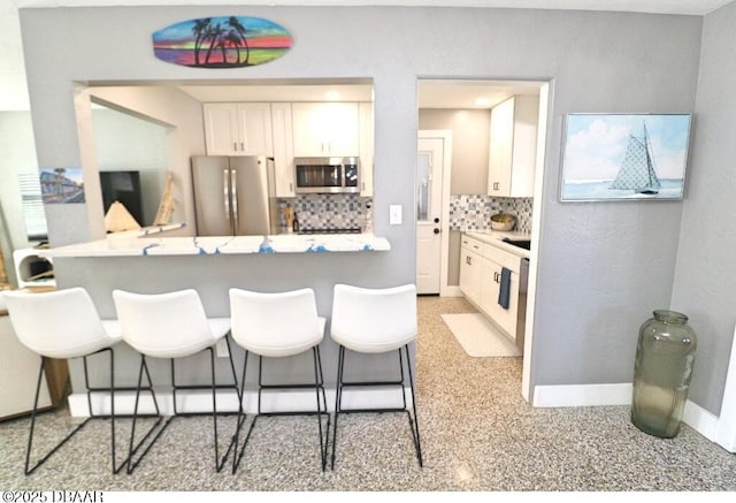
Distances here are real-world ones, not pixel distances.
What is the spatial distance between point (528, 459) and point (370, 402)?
966 mm

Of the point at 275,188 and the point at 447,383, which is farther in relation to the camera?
the point at 275,188

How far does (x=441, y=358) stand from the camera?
9.84ft

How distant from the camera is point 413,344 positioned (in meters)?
2.24

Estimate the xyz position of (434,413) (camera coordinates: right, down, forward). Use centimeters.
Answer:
(44, 108, 227)

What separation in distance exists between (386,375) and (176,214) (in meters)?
2.56

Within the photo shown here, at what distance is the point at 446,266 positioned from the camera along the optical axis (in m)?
4.57

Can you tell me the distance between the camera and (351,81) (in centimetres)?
205

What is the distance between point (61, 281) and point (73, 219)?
40 centimetres

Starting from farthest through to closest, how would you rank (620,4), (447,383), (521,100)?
(521,100)
(447,383)
(620,4)

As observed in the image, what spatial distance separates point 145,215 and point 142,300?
2.51 m

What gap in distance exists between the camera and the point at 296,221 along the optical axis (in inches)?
171

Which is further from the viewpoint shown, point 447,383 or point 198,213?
point 198,213

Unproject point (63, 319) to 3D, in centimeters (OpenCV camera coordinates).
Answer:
(-157, 35, 176)

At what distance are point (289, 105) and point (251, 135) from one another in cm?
55

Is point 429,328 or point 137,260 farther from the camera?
point 429,328

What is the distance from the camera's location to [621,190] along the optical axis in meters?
2.14

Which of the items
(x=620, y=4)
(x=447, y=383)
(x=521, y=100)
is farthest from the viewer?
(x=521, y=100)

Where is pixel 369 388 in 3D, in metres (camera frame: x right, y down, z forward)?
(0.01, 0.92, 2.28)

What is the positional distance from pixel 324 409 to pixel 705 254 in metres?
2.55

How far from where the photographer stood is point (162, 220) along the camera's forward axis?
311 cm

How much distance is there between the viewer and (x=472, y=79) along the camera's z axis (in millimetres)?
2045

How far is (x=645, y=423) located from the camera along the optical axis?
2090 mm
